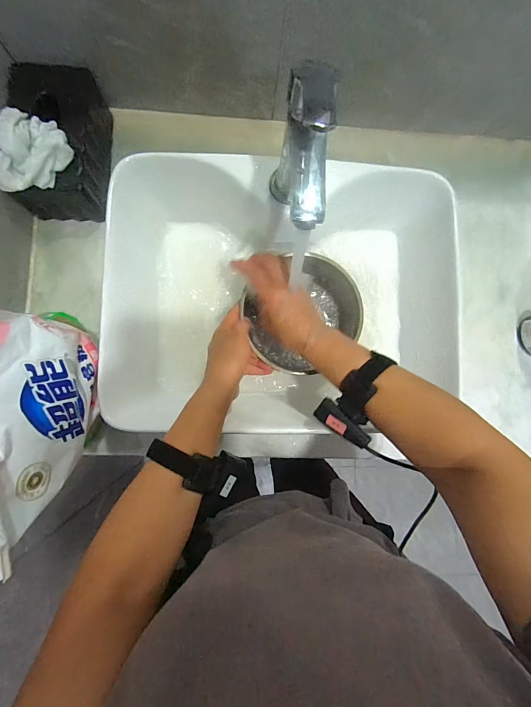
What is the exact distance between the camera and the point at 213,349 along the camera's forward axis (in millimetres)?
413

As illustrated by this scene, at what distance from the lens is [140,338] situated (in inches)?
19.00

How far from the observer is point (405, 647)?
0.600ft

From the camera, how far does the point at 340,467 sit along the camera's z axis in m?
1.282

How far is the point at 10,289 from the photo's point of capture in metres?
0.509

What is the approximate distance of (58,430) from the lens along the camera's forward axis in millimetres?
357

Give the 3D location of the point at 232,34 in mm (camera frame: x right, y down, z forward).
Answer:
(-47, -454, 472)

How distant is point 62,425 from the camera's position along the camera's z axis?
36.1 centimetres

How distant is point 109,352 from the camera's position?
43.3 cm

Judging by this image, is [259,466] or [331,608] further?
[259,466]

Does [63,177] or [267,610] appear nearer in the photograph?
[267,610]

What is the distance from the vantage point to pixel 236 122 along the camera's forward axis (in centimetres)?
58.0

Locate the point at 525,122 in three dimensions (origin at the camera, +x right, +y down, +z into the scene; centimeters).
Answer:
(45.5, -40.4, 58.2)

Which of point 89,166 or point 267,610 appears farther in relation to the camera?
point 89,166

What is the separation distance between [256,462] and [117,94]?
1.023 meters

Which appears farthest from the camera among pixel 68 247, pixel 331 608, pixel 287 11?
pixel 68 247

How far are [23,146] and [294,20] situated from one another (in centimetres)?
40.0

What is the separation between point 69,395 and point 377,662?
0.367 meters

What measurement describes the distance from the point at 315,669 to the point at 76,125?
66.6 centimetres

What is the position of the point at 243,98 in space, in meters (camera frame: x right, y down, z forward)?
(-0.035, -0.408, 0.531)

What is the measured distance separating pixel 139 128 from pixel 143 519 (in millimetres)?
619

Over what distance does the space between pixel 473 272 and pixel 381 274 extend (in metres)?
0.195

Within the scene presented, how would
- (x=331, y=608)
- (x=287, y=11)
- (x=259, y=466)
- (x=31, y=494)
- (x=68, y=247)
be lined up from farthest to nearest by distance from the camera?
(x=259, y=466), (x=68, y=247), (x=287, y=11), (x=31, y=494), (x=331, y=608)
